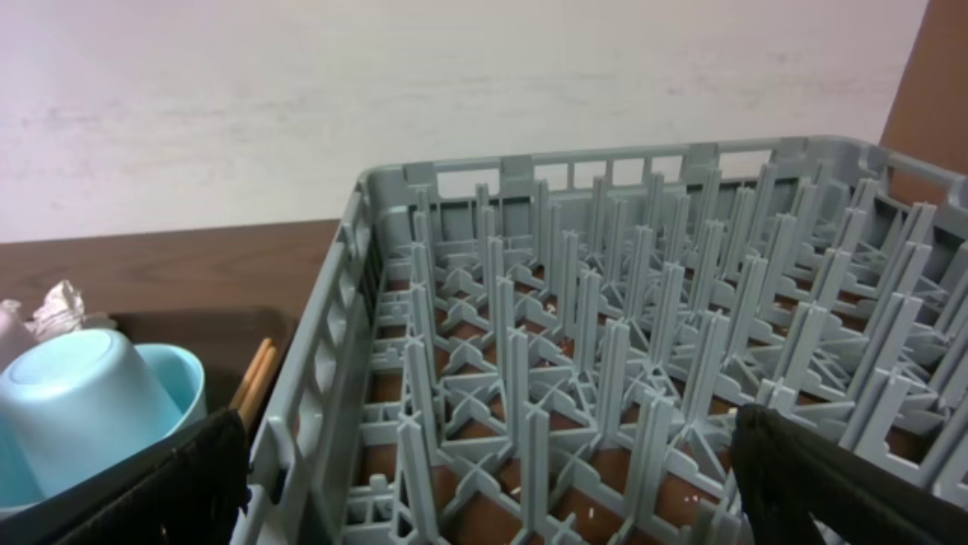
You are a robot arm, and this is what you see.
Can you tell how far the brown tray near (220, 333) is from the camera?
41.2 cm
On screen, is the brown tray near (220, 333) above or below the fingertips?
Above
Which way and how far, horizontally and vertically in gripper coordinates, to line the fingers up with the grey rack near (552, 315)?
Right: 5.7 cm and down: 12.6 cm
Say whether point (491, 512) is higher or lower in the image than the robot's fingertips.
Lower
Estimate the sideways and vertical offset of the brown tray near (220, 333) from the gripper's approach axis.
Left: 22.1 cm and down: 14.8 cm
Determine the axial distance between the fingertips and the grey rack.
27.4 cm
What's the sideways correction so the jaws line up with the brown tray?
Left: 22.1 cm
